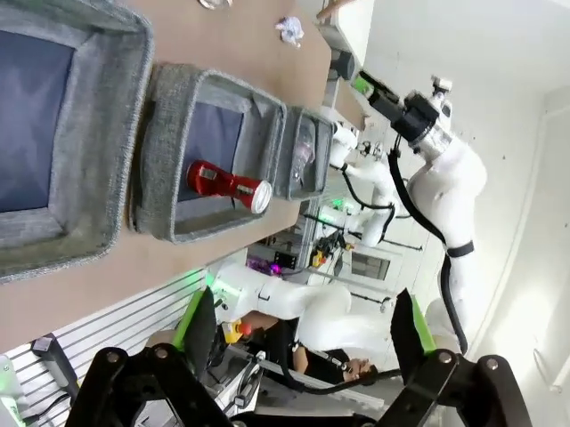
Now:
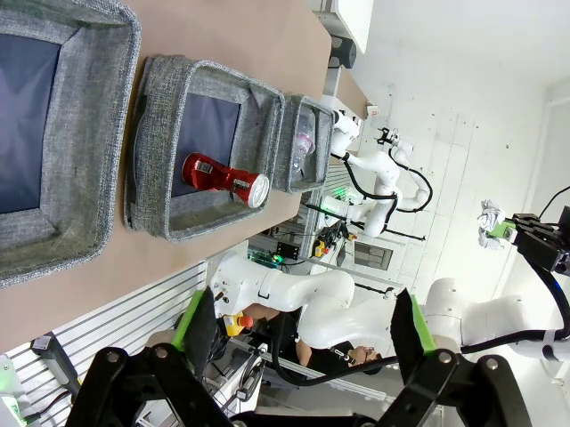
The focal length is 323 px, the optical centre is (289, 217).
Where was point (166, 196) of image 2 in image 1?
[173, 199]
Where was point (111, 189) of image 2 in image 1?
[121, 189]
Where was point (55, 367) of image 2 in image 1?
[55, 369]
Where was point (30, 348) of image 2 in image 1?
[31, 349]
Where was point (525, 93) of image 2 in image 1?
[522, 105]
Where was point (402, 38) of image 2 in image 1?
[400, 50]
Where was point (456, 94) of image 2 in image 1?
[453, 106]
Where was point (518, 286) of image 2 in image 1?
[515, 296]
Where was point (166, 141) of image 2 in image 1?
[173, 147]
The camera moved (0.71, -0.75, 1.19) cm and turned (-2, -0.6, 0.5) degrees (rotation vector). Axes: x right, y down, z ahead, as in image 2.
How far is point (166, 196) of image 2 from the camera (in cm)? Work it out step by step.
In image 1: (173, 199)
Lens distortion: too large to triangulate
Depth by eye: about 34.2 cm
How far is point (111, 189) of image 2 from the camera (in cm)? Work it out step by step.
In image 1: (121, 189)
Lens distortion: too large to triangulate
Depth by eye: about 25.5 cm
